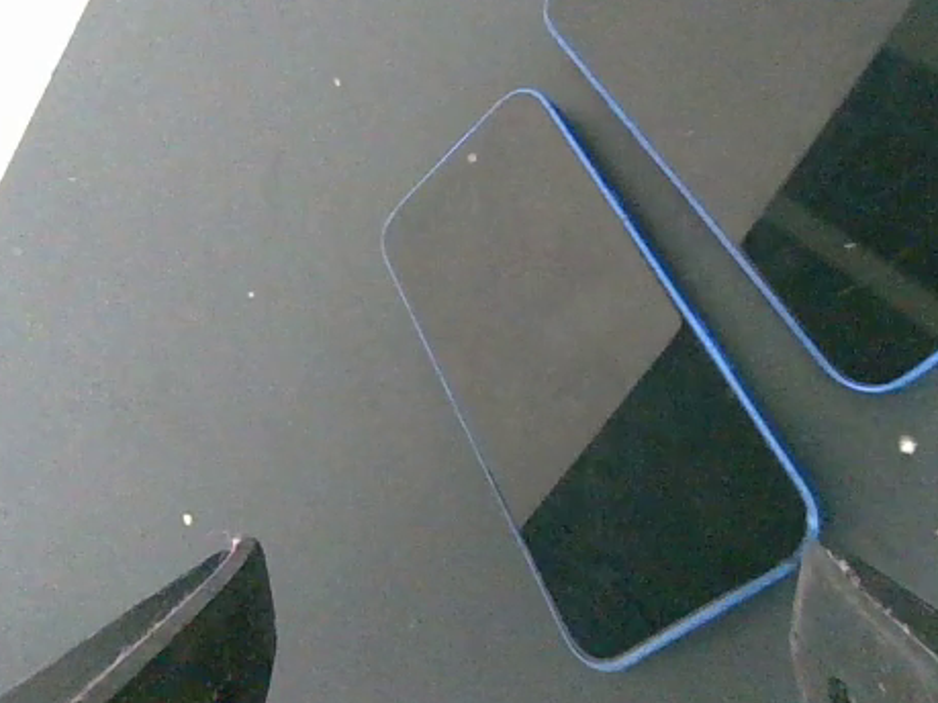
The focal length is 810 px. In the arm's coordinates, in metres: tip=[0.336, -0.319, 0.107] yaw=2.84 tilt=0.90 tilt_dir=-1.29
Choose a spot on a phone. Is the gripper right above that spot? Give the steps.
Phone: pixel (654, 501)
Spot straight below the gripper: (787, 570)
Offset right in the picture ≈ -0.031 m
Offset up in the picture ≈ 0.015 m
Picture right, in the arm's axes = (cos(yaw), sin(yaw)) = (cos(2.84), sin(2.84)) = (-0.955, 0.297)
Picture up, in the arm's axes = (-sin(yaw), cos(yaw)) = (-0.297, -0.955)
Move = offset right × picture right + offset up × picture up = -0.031 × (-0.955, 0.297) + 0.015 × (-0.297, -0.955) = (0.025, -0.024) m
Target = tip + move = (0.336, -0.319) + (0.025, -0.024) = (0.361, -0.343) m
Length of the move = √(0.025² + (-0.024)²) = 0.035 m
Lined up (within 0.02 m)? 0.035 ≥ 0.02, so no
